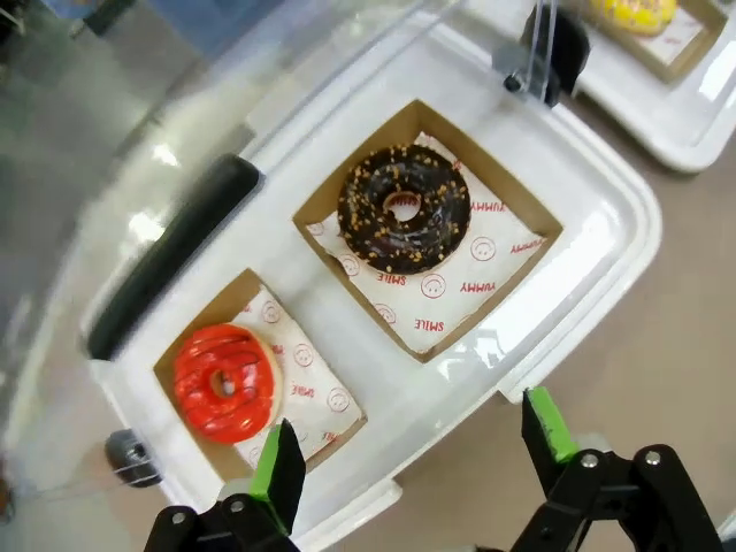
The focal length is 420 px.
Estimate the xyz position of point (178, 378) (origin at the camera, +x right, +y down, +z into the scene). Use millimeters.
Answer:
(-147, 77, 301)

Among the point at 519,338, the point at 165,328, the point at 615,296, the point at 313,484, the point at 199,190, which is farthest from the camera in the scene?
the point at 165,328

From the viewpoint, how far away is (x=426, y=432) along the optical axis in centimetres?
27.9

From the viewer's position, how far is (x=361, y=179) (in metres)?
0.276

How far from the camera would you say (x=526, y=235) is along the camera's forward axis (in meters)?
0.281

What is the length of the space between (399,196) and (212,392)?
20.4cm

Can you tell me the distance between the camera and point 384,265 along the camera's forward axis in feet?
0.905

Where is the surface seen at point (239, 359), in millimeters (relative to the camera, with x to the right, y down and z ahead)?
(-93, 58, 296)

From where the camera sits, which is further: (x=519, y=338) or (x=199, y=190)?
(x=519, y=338)

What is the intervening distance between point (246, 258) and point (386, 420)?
171 millimetres

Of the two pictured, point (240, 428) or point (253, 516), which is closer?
point (253, 516)

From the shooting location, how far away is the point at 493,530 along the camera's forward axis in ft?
0.897

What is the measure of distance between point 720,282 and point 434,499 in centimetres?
28.8

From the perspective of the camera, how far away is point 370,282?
0.964 feet

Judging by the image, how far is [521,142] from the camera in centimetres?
28.0

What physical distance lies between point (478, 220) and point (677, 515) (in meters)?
0.246

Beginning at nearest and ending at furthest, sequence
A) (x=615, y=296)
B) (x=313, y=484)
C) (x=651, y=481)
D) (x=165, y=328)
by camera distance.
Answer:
(x=651, y=481) → (x=615, y=296) → (x=313, y=484) → (x=165, y=328)

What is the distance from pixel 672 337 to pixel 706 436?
3.71 inches

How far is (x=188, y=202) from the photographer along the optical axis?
0.391ft

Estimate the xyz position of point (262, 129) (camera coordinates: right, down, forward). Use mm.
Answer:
(-90, -133, 341)

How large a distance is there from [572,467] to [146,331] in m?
0.367

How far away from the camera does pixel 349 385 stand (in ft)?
0.999

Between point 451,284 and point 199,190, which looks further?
point 451,284
